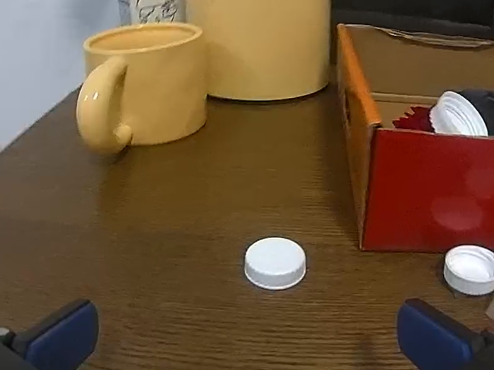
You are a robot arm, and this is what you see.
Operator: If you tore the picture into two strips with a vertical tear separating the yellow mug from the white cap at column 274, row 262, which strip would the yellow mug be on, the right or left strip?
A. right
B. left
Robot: B
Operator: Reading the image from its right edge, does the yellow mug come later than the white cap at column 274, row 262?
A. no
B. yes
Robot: B
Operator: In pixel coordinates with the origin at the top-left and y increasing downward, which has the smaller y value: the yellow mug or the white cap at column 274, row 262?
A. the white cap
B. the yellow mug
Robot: B
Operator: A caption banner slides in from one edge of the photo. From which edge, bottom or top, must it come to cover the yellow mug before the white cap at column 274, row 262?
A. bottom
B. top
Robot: B
